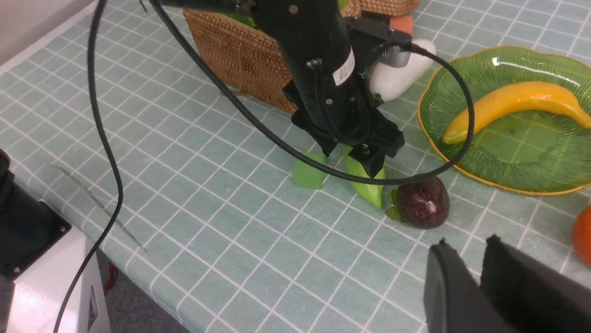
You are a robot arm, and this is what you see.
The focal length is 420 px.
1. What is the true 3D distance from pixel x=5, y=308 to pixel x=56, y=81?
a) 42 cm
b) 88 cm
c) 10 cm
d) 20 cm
a
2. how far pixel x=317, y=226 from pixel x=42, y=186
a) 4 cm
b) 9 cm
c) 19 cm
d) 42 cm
d
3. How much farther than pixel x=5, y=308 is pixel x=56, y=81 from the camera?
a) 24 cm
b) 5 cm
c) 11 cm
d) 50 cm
a
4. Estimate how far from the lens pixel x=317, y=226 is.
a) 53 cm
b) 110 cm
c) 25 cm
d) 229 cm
a
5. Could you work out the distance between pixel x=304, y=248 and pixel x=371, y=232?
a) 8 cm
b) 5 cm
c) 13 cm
a
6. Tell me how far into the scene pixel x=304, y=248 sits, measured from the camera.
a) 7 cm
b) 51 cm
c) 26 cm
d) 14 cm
b
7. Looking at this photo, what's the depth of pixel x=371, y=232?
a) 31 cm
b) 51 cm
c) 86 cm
b
